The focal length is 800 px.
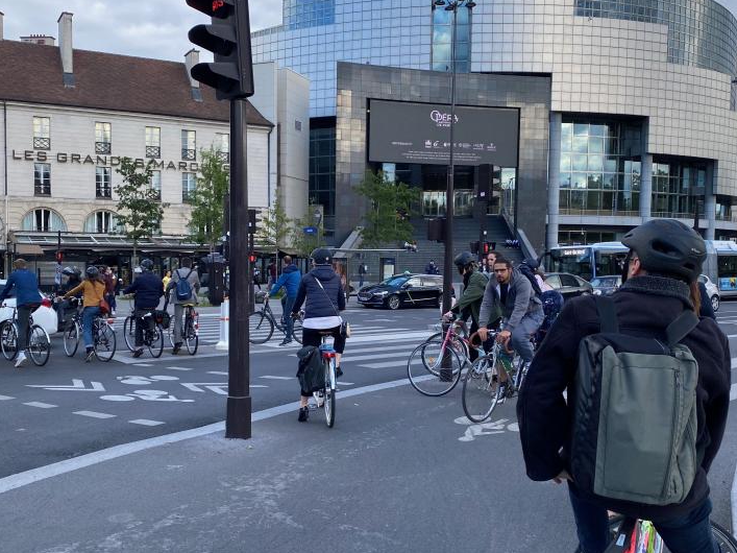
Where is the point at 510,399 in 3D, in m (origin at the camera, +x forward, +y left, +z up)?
(9.12, -1.61, -1.39)

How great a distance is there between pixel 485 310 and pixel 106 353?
7.39 meters

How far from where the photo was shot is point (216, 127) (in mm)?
51517

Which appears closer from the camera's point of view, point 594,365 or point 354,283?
point 594,365

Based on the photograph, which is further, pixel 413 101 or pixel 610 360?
pixel 413 101

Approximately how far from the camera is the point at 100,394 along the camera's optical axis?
9840mm

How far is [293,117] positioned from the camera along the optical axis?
197ft

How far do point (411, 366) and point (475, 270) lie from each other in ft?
4.69

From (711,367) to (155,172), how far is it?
163 ft

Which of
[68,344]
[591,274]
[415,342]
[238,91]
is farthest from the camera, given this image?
[591,274]

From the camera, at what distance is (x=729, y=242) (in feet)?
135

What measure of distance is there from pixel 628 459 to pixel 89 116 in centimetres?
4952

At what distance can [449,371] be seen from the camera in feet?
31.9

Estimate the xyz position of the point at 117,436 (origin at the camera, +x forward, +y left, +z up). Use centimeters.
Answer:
(745, 239, -152)

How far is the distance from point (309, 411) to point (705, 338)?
6442mm

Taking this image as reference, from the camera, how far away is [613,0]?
68.6 meters

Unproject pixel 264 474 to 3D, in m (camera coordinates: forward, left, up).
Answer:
(6.05, 0.80, -1.52)

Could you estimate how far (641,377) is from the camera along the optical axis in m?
2.38

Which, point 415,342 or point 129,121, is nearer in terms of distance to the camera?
point 415,342

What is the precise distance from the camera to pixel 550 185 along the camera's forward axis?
224 ft

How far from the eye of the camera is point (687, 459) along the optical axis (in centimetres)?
248

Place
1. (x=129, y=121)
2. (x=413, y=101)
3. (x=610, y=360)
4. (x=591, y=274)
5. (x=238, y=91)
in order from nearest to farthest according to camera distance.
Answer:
(x=610, y=360), (x=238, y=91), (x=591, y=274), (x=129, y=121), (x=413, y=101)

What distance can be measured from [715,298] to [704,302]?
111 feet
